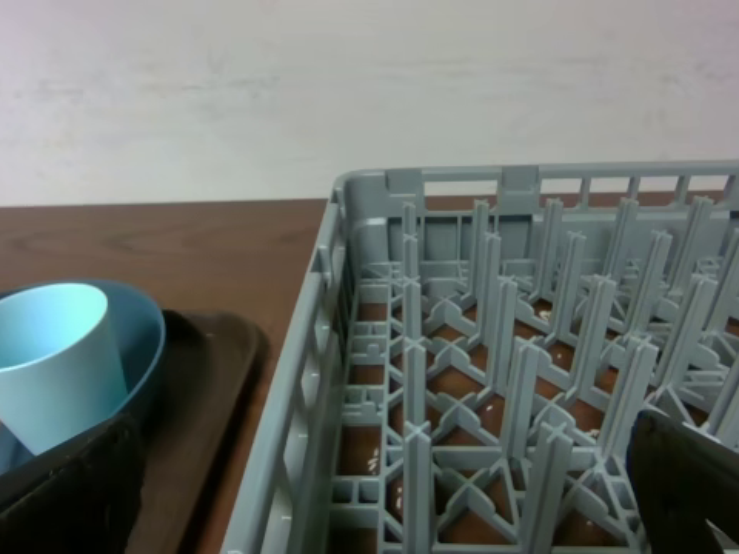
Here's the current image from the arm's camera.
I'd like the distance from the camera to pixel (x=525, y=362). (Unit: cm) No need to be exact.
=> Approximately 25 centimetres.
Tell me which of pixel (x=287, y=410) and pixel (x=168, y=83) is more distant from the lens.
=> Farther: pixel (x=168, y=83)
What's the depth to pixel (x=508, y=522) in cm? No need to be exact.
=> Around 25 centimetres.
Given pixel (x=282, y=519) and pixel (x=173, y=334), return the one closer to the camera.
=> Should be pixel (x=282, y=519).
